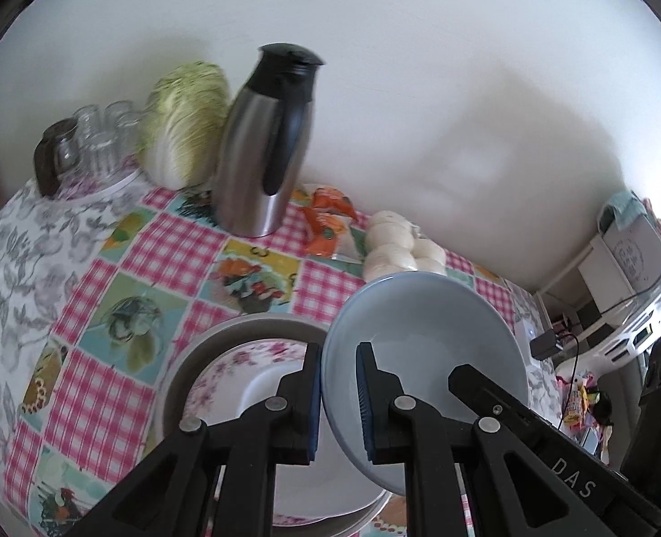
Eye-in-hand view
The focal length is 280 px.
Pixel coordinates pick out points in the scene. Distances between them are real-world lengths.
the spot at pixel column 530, row 168 → the spot at pixel column 378, row 238 length: 15.5 inches
camera range gap the spot at pixel column 522, row 256 over the spot at pixel column 378, row 238: 7.6 inches
the spot at pixel column 272, row 267 / the spot at pixel column 522, row 256 distance: 25.6 inches
farther from lens, the spot at pixel column 143, row 384 or the spot at pixel column 530, row 168: the spot at pixel column 530, row 168
measured distance the spot at pixel column 445, row 71 to the spot at pixel column 343, row 298: 16.8 inches
the spot at pixel column 445, row 71 depth: 14.2 inches
